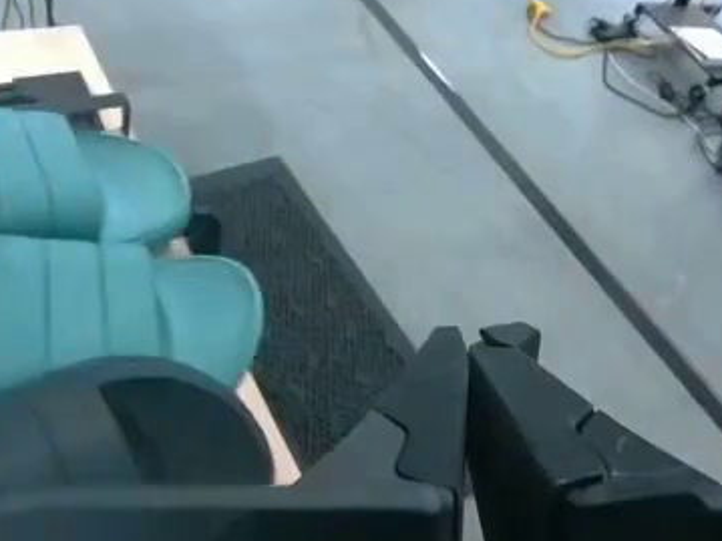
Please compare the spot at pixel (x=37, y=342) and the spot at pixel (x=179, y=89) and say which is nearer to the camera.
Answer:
The spot at pixel (x=37, y=342).
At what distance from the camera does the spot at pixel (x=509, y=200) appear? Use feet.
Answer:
About 6.6 ft.
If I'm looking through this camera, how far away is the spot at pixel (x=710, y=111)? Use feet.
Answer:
About 8.5 ft.
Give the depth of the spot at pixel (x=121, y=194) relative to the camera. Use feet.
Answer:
About 1.2 ft.
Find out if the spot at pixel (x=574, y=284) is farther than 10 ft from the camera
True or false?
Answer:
False.
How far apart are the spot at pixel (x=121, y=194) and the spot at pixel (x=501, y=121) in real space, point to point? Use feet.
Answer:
About 6.7 ft.
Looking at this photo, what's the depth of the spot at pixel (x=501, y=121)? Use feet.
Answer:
About 7.4 ft.
